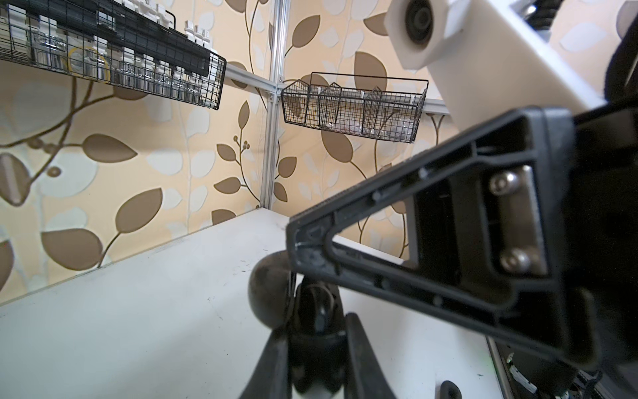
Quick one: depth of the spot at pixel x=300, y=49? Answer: 74.4cm
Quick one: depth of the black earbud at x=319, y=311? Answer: 8.0cm
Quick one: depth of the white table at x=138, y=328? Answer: 33.5cm
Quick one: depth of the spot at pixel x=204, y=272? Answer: 47.0cm
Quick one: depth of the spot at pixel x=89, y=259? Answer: 44.3cm
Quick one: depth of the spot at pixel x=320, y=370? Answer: 7.2cm
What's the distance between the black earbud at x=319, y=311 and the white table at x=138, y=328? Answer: 40.0cm
